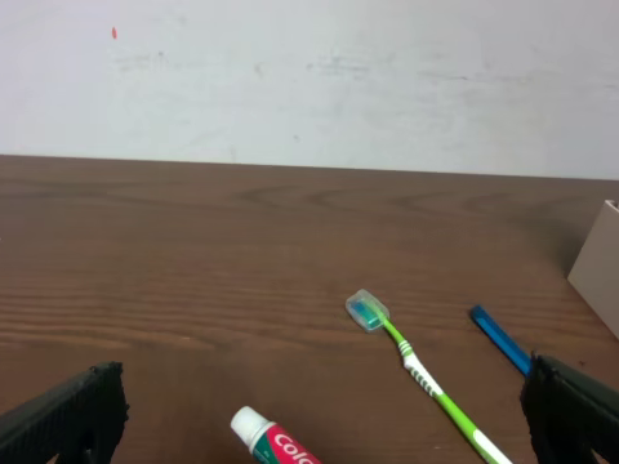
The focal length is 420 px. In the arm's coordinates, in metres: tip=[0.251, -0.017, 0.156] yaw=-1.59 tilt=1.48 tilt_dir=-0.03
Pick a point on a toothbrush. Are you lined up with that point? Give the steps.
Toothbrush: pixel (418, 374)
Where the gripper would land if it went straight down: below the picture
Gap right in the picture ≈ 0.090 m
Gap up in the picture ≈ 0.141 m
Picture right, in the arm's axes = (cos(yaw), sin(yaw)) = (cos(-1.59), sin(-1.59)) = (-0.019, -1.000)
Picture up, in the arm's axes = (-sin(yaw), cos(yaw)) = (1.000, -0.019)
Move = gap right * picture right + gap up * picture up = 0.090 * (-0.019, -1.000) + 0.141 * (1.000, -0.019) = (0.139, -0.093) m
Target = tip + move = (0.251, -0.017) + (0.139, -0.093) = (0.390, -0.110) m
Length of the move = sqrt(0.139^2 + (-0.093)^2) = 0.167 m
Lined up (within 0.02 m)? 0.167 >= 0.02, so no
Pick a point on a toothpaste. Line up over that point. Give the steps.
Toothpaste: pixel (275, 444)
Where the gripper would land if it went straight down: below the picture
Gap right in the picture ≈ -0.008 m
Gap up in the picture ≈ 0.073 m
Picture right, in the arm's axes = (cos(yaw), sin(yaw)) = (cos(-1.59), sin(-1.59)) = (-0.019, -1.000)
Picture up, in the arm's axes = (-sin(yaw), cos(yaw)) = (1.000, -0.019)
Move = gap right * picture right + gap up * picture up = -0.008 * (-0.019, -1.000) + 0.073 * (1.000, -0.019) = (0.073, 0.007) m
Target = tip + move = (0.251, -0.017) + (0.073, 0.007) = (0.324, -0.010) m
Length of the move = sqrt(0.073^2 + 0.007^2) = 0.073 m
Lined up before moving (within 0.02 m)? 0.073 >= 0.02, so no
